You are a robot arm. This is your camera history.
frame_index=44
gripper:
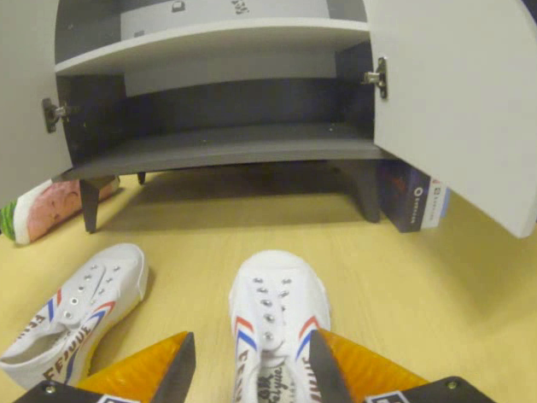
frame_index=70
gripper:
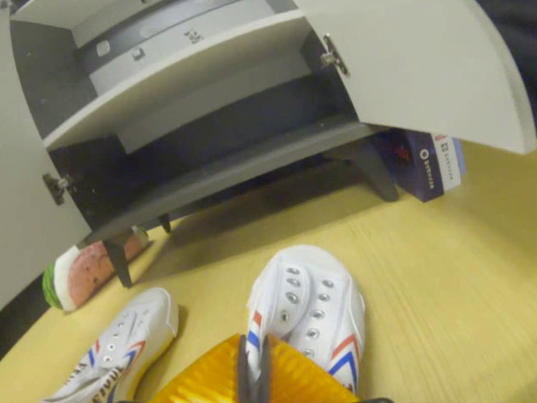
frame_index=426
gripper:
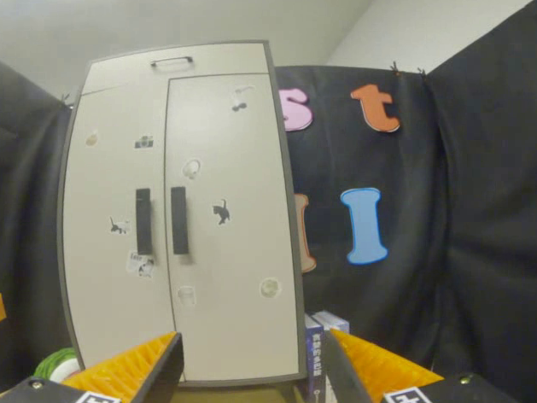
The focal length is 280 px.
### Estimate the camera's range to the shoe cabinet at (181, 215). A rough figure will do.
Maybe 53 centimetres.

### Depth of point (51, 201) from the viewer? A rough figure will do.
75 centimetres.

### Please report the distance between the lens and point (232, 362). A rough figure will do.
It's 48 centimetres away.

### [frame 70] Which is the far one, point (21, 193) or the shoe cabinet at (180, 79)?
It would be the shoe cabinet at (180, 79).

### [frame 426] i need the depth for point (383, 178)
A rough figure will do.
Somewhere near 105 centimetres.

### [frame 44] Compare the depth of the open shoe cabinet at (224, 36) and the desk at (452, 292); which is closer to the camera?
The desk.

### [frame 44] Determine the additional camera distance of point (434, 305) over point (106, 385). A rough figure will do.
My estimate is 16 centimetres.

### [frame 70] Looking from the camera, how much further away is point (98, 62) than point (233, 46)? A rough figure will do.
Depth difference is 23 centimetres.

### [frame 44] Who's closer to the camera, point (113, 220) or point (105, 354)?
Point (105, 354), by the look of it.

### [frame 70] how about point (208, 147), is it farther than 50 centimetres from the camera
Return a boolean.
True

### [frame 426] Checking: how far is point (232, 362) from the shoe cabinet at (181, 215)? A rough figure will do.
Estimated: 37 centimetres.

